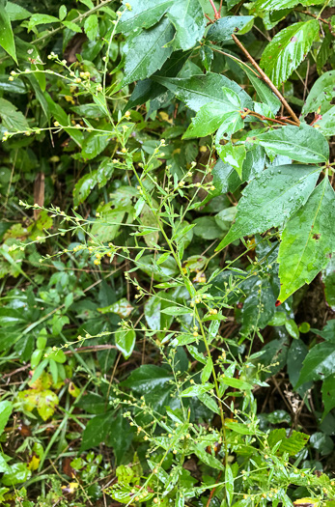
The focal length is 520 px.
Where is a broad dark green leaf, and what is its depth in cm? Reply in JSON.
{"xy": [271, 200], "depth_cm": 42.9}
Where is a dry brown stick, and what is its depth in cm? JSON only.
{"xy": [266, 79], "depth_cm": 51.5}
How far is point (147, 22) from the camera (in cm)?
45.6
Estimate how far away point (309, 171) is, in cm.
44.2
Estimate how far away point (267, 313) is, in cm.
64.4
